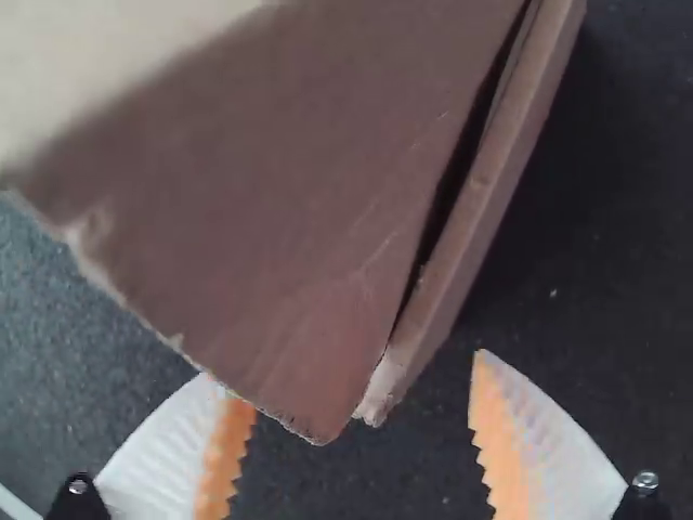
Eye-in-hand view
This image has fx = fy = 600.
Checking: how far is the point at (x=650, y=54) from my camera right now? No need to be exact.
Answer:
It's 17 cm away.
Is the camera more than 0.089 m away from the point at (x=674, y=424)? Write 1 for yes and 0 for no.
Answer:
1
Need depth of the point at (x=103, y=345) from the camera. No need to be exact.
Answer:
Roughly 26 cm.
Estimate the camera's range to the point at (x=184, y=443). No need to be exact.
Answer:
Depth: 11 cm.
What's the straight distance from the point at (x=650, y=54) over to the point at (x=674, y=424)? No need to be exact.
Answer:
About 13 cm.
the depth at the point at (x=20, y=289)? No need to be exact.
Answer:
It's roughly 28 cm from the lens.
